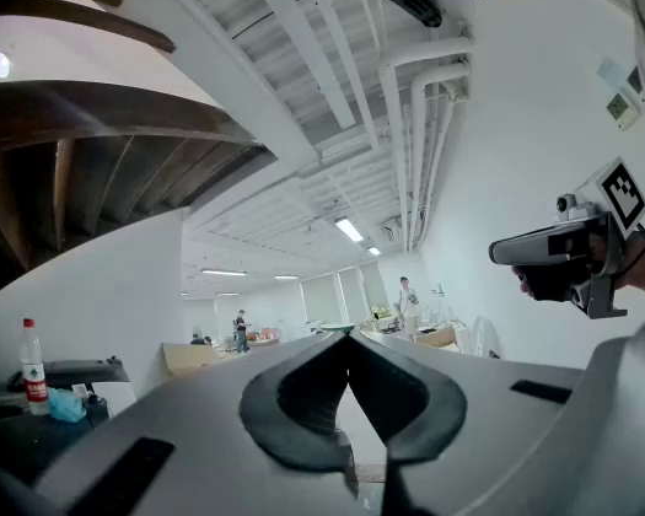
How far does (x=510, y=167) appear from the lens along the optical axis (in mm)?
640

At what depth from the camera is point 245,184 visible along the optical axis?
1506 mm

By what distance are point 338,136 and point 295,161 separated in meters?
0.383

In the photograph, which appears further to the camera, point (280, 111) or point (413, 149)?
point (413, 149)

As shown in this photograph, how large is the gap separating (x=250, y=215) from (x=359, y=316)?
4.062 meters

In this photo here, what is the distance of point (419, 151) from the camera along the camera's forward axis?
123.1cm

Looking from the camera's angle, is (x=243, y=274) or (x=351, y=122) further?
(x=243, y=274)

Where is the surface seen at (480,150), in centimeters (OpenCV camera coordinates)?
(103.5, -71.0, 84.7)

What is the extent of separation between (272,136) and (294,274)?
14.161ft

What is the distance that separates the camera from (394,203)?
2888mm

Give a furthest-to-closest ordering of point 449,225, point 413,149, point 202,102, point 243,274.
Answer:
point 243,274 > point 449,225 > point 413,149 > point 202,102

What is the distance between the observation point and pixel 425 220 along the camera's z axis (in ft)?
9.359

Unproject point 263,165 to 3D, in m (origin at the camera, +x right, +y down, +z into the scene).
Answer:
(-0.482, -0.726, 1.358)

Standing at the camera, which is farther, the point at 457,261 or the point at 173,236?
the point at 457,261

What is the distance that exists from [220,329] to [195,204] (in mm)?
5346

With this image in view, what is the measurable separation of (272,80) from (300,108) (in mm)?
297

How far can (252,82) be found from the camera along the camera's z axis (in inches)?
27.51

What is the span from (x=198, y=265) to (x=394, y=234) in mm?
4428

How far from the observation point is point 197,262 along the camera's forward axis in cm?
375.3

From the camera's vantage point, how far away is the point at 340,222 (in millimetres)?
2449

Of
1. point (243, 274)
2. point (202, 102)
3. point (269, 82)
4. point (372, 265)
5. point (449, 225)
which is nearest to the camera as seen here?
point (202, 102)

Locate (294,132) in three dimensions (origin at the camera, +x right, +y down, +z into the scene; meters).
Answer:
(-0.205, -0.819, 1.069)

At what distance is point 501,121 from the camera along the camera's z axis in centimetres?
54.0
